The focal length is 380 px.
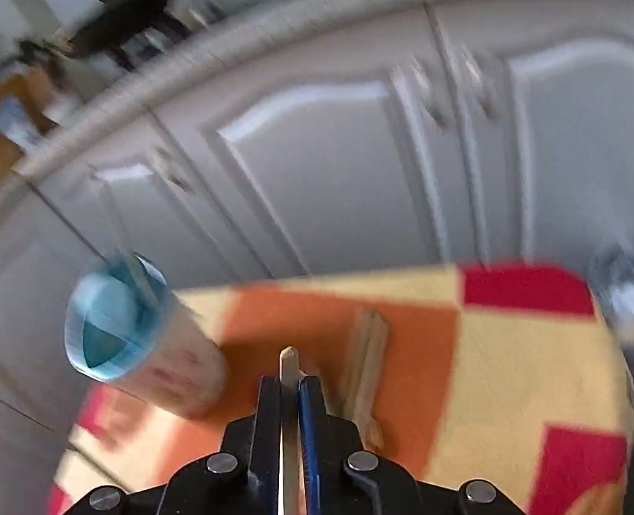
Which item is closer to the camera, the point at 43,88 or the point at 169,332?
the point at 169,332

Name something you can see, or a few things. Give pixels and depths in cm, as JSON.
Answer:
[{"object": "cup", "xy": [118, 330], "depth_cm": 34.0}]

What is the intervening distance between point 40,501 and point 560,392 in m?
1.026

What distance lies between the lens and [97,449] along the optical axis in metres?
0.356

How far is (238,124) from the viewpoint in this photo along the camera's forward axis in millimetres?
548

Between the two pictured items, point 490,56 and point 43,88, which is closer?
point 490,56

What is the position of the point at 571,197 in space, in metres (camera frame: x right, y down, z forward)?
(0.422, -0.108, 0.517)

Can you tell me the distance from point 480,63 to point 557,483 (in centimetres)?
45.7

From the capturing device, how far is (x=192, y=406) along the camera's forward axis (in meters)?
0.342

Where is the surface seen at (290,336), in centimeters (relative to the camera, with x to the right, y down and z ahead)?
(-2.6, 8.0, 37.4)

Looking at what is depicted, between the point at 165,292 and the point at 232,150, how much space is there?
1.136 feet

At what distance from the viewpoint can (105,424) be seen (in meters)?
0.380

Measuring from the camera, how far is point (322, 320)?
37.3cm

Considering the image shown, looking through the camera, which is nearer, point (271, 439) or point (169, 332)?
point (271, 439)

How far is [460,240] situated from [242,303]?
41.6cm

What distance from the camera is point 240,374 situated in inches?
14.34

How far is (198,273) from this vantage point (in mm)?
872

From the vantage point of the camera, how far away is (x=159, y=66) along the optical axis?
455 mm
